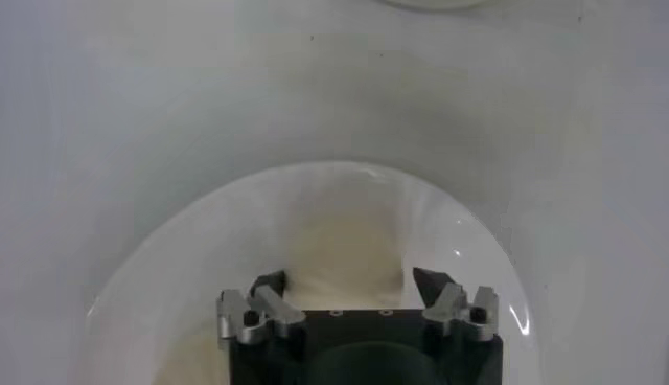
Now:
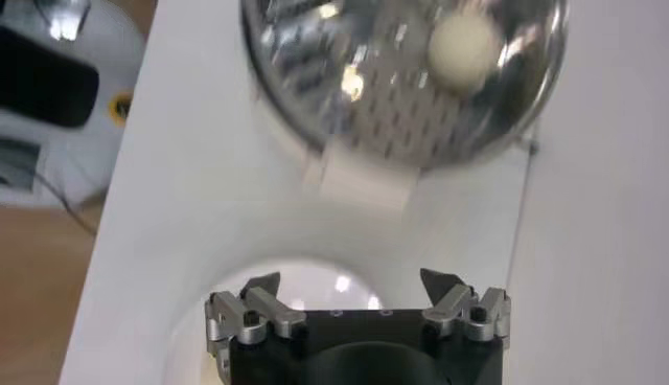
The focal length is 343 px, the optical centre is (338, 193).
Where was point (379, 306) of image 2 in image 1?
[498, 251]
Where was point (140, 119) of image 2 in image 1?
out of view
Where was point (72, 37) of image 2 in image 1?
out of view
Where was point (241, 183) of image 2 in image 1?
[203, 24]
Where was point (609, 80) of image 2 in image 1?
out of view
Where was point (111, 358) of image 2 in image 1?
out of view
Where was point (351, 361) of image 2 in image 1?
on the gripper
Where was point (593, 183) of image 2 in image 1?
out of view
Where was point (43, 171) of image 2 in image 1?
out of view
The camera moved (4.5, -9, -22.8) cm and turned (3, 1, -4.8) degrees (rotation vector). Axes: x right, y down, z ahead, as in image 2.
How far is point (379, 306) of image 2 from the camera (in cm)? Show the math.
Same point in image 1: (498, 251)
Lens distortion: small
Without the rotation = (498, 251) rotated by (-3, -1, 4.8) degrees = (486, 282)
Parallax in x = 486 − 379 = 107 px
Pixels from centre = 486 − 338 = 148 px
Depth = (focal length × move right − pixels from centre × move ahead) / parallax = (343 × 4.5 − 148 × (-22.8)) / 107 = (1543.5 − (-3374.4)) / 107 = 4917.9 / 107 = 46.0 cm
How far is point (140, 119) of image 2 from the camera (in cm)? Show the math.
Same point in image 1: out of view, so can't triangulate
Estimated depth ≈ 42.3 cm
